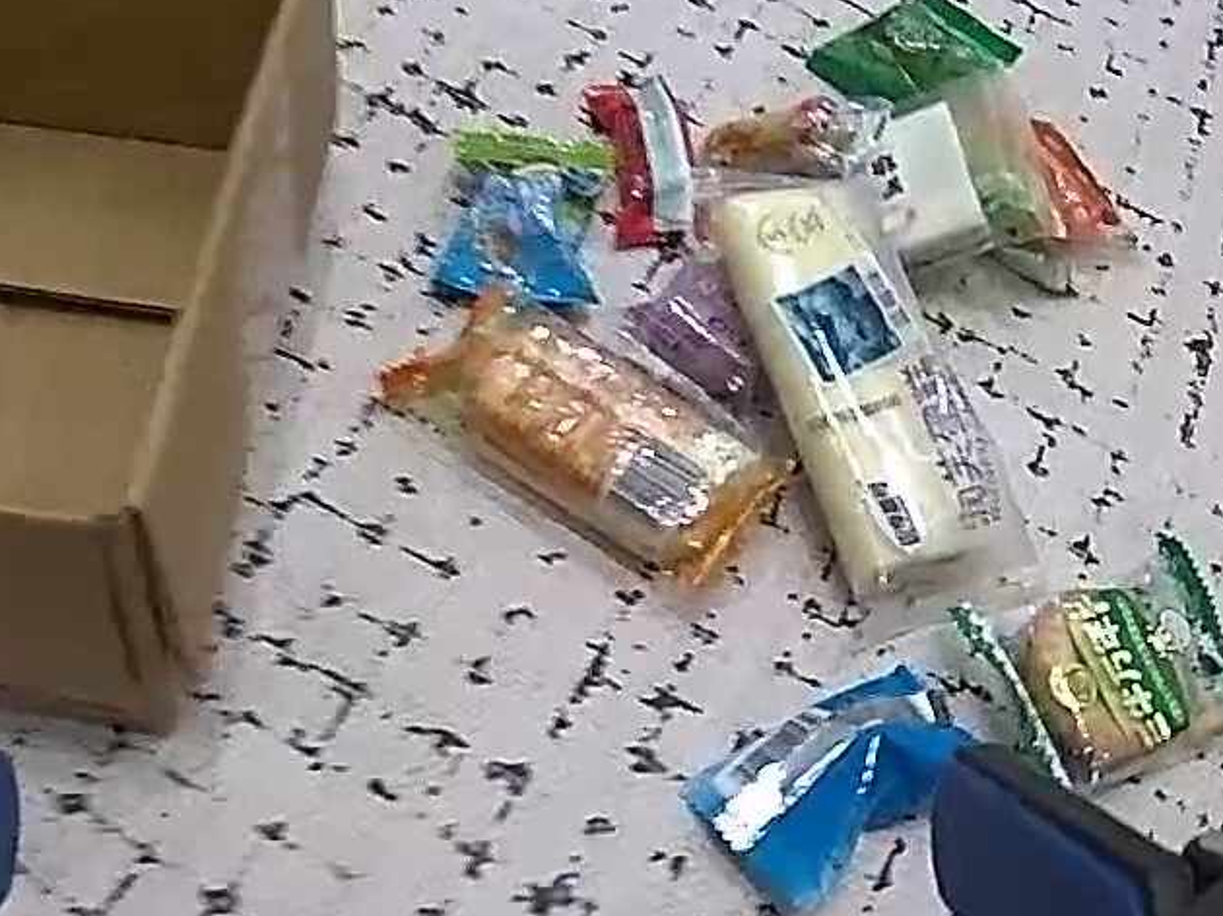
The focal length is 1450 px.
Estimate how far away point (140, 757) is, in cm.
32.3
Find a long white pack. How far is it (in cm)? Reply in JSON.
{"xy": [862, 381], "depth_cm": 36.6}
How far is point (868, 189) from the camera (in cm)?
39.9
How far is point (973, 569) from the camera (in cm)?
35.5
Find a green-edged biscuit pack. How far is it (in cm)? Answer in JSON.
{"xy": [1115, 682], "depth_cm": 33.5}
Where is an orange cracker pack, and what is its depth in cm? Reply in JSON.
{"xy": [591, 439], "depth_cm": 36.1}
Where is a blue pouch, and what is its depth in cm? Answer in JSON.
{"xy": [814, 808], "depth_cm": 30.8}
